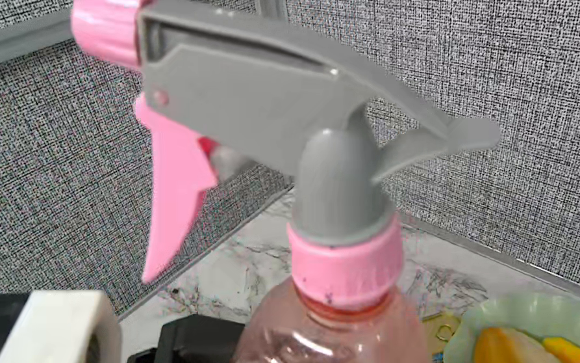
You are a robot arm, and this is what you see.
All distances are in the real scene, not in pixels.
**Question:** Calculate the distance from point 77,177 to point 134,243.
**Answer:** They're about 14.4 cm apart.

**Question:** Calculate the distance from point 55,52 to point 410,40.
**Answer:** They're about 48.8 cm apart.

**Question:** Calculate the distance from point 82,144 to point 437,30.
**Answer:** They're about 53.1 cm apart.

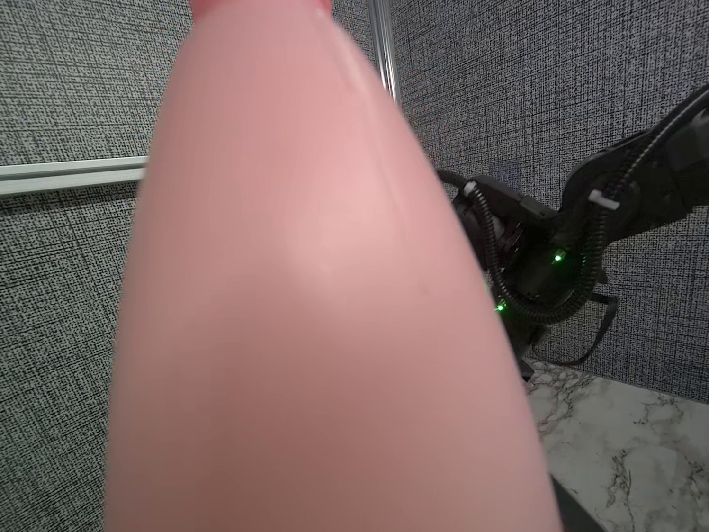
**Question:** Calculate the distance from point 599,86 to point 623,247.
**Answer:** They're about 25.1 cm apart.

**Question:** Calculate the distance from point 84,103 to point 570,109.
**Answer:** They're about 72.3 cm apart.

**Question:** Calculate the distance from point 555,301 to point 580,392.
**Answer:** They're about 39.4 cm apart.

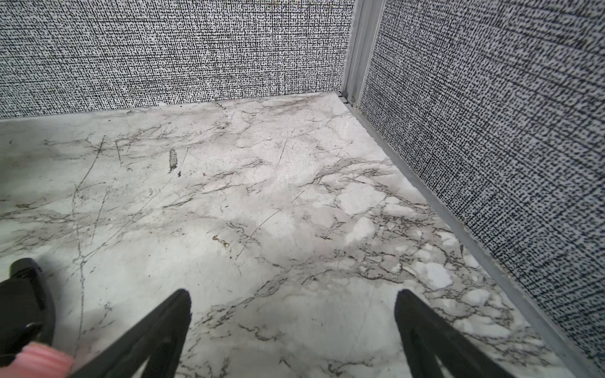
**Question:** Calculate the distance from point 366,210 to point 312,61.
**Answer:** They're about 30.2 cm apart.

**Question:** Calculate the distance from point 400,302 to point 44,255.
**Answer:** They're about 28.2 cm apart.

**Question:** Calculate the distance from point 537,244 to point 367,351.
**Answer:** They're about 21.4 cm apart.

